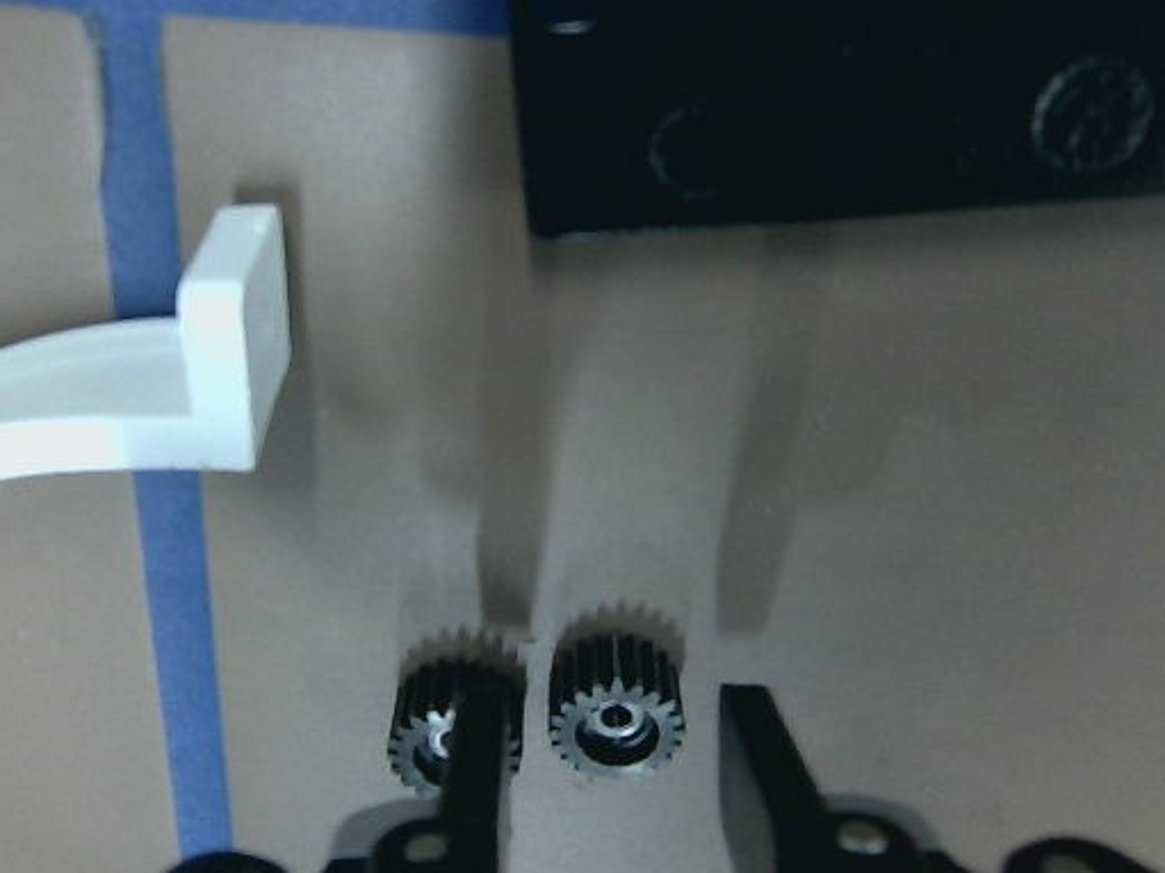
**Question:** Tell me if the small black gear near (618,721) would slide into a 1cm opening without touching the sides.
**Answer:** no

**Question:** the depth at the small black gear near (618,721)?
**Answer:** approx. 16.9cm

